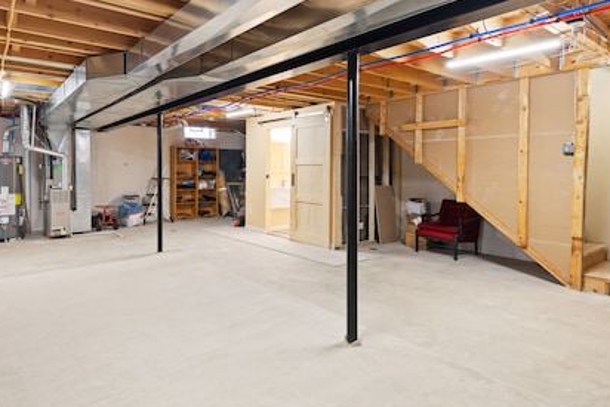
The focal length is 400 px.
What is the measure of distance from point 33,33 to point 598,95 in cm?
586

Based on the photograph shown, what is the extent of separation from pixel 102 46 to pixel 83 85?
0.57 m

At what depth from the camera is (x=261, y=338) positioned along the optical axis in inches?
115

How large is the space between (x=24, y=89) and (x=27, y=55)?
5.17 feet

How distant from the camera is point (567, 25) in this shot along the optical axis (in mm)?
3345

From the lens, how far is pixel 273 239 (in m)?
6.85

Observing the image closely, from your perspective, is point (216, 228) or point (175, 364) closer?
point (175, 364)

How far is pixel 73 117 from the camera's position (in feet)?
19.0

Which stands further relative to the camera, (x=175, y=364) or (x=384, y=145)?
(x=384, y=145)

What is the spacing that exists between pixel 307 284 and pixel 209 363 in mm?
1848

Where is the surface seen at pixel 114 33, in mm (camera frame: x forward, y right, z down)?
(3139, -1624, -1451)

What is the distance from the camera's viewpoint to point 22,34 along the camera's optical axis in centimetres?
304

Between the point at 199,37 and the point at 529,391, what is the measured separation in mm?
2756

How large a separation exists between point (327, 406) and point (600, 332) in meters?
2.34

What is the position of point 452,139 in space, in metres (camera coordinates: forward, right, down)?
(5.34, 1.82, -0.83)

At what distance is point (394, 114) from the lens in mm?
5948

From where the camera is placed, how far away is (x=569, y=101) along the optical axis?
4.41 metres

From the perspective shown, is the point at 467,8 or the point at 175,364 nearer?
the point at 467,8

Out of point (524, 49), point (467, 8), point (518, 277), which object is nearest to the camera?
point (467, 8)

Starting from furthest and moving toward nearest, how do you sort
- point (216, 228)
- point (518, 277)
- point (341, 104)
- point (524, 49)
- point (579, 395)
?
point (216, 228) > point (341, 104) > point (518, 277) > point (524, 49) > point (579, 395)

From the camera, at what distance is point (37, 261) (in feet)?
16.0

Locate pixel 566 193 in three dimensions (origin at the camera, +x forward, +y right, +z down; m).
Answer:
(4.52, 2.62, -0.13)

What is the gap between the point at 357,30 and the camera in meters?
2.38
